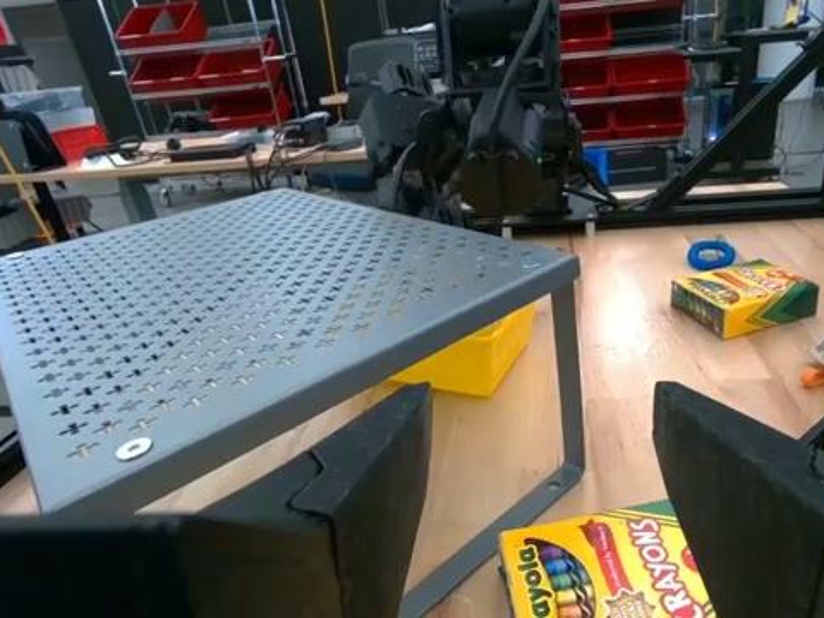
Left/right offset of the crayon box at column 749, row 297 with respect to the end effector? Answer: right: 19.6 centimeters
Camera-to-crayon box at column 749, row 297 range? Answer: about 45.4 centimeters
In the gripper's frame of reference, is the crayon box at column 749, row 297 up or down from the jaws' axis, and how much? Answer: down: 8.7 centimeters
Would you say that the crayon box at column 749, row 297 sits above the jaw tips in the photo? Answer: yes
